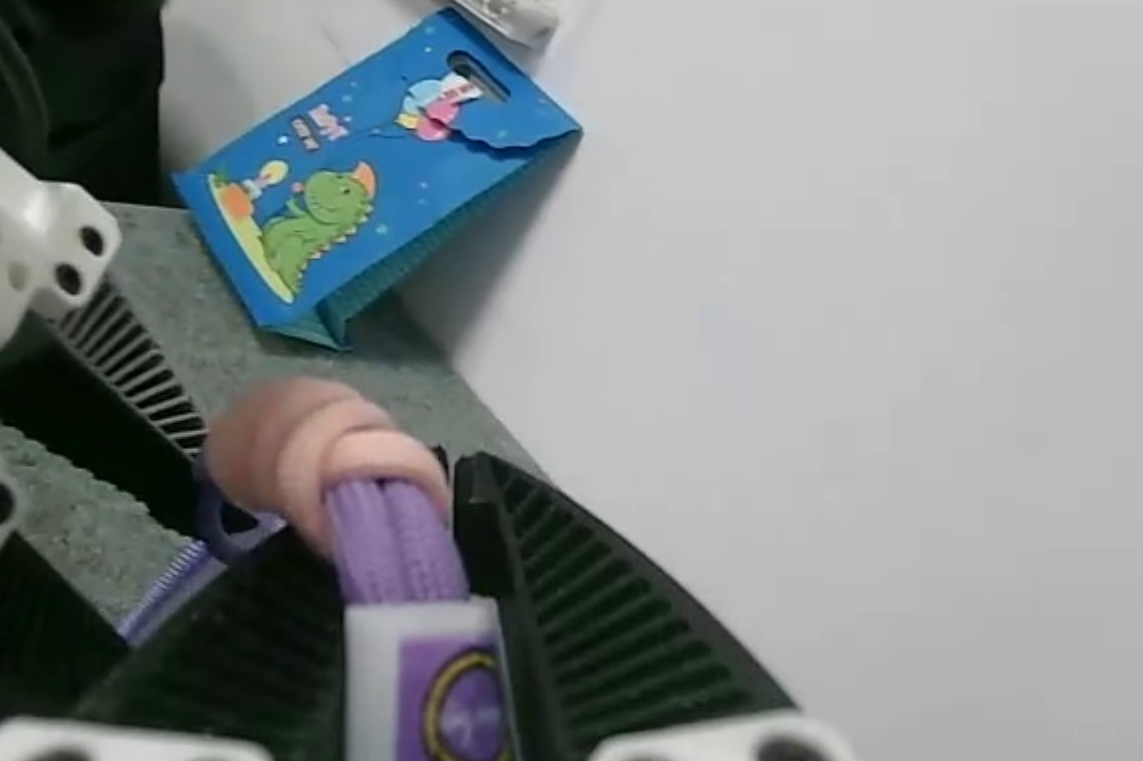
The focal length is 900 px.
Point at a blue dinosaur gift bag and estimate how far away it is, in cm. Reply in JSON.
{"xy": [375, 171], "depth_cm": 68.6}
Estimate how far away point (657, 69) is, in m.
0.626
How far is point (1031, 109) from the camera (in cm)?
46.8
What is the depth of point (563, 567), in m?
0.101
